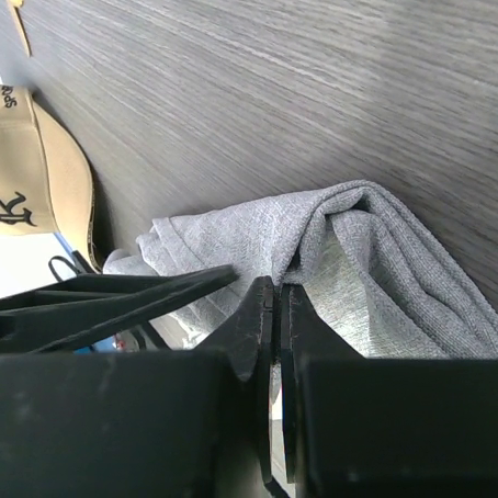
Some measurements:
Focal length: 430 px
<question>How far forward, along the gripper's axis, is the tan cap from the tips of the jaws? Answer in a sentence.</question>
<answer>Measured along the approach axis, the fingertips are short of the tan cap by 235 millimeters.</answer>
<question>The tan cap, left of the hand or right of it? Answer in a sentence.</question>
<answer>The lateral correction needed for the tan cap is to the left.</answer>
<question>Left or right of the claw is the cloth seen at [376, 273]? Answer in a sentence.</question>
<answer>In the photo, the cloth is found to the right of the gripper.</answer>
